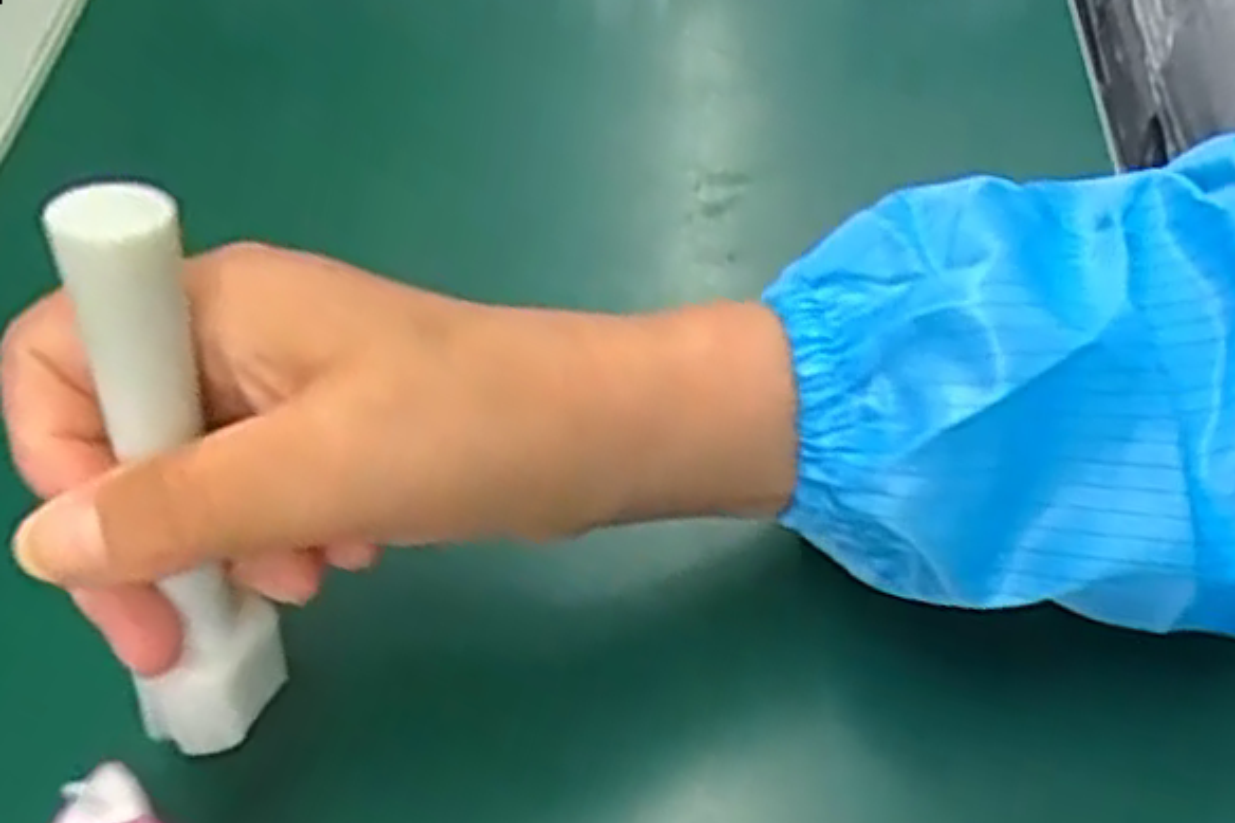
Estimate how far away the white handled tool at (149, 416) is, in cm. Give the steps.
Opposite edges: (113, 183), (226, 754)
Actual size parallel to the image plane: about 11.4 cm
Apparent size = sqrt((226 - 113)^2 + (754 - 183)^2) = 582 px
Focal length: about 1280 px
Distance = focal length * actual size / apparent size = 1280 * 11.4 / 582 = 25.1 cm
